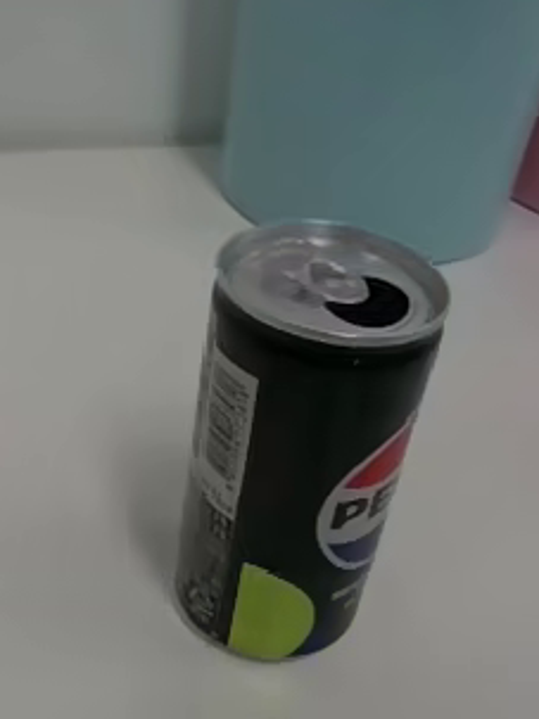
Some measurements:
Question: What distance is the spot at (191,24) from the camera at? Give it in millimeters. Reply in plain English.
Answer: Looking through the camera, the spot at (191,24) is about 505 millimeters away.

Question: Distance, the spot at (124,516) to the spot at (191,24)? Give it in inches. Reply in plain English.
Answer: The vector from the spot at (124,516) to the spot at (191,24) has a length of 12 inches.

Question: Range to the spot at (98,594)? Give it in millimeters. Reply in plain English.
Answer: The spot at (98,594) appears at a camera distance of 256 millimeters.

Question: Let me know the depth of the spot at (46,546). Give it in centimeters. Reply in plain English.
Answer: Measured from the camera, the spot at (46,546) is 27 centimeters away.

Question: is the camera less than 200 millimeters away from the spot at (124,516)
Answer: No

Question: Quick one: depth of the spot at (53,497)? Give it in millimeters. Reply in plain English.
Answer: The camera is separated from the spot at (53,497) by 288 millimeters.

